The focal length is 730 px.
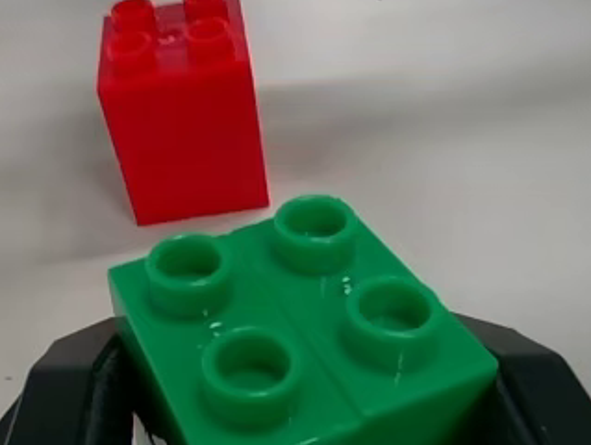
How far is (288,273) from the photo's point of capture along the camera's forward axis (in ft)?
0.286

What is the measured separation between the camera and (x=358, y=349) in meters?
0.075

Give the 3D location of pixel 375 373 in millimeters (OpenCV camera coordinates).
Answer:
(8, 15, 74)

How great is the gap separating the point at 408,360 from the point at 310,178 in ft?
0.310

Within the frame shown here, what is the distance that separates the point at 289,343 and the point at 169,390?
0.013m

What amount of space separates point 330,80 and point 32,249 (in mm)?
86

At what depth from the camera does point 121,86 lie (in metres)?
0.136

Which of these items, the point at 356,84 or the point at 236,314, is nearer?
the point at 236,314

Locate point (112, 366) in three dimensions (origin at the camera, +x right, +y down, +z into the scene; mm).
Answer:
(-21, 16, 79)

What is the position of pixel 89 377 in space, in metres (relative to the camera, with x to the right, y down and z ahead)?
(-0.022, 0.016, 0.074)

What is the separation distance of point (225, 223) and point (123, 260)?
23 mm

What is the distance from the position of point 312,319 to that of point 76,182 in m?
0.103

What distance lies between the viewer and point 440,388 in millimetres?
72

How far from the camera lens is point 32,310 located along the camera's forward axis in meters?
0.138

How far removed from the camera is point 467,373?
0.241 feet

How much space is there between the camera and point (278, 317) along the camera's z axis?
0.264 feet

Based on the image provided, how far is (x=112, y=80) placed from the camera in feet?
0.448

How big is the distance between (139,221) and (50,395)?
0.279 ft

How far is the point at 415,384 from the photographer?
7.2cm

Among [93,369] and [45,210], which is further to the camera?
[45,210]
